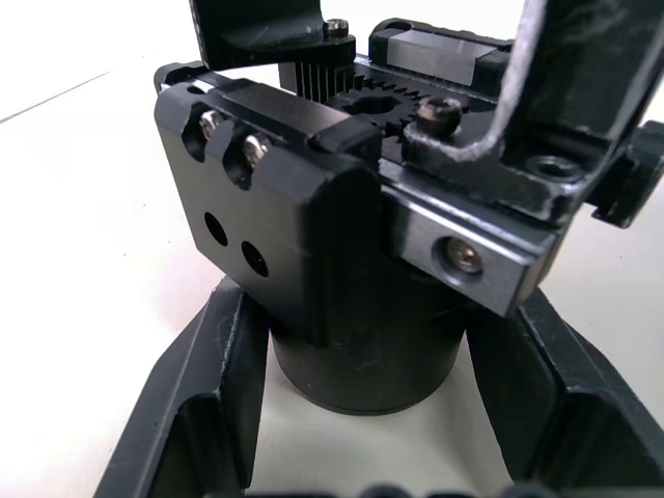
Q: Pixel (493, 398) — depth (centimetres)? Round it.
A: 7 cm
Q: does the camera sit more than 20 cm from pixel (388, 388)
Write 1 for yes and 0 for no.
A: 0
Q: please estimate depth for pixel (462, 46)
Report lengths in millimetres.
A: 70 mm
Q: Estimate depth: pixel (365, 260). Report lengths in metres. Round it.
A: 0.06 m
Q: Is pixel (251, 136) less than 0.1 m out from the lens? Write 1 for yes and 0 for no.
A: 1
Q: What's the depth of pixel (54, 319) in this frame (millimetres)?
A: 107 mm
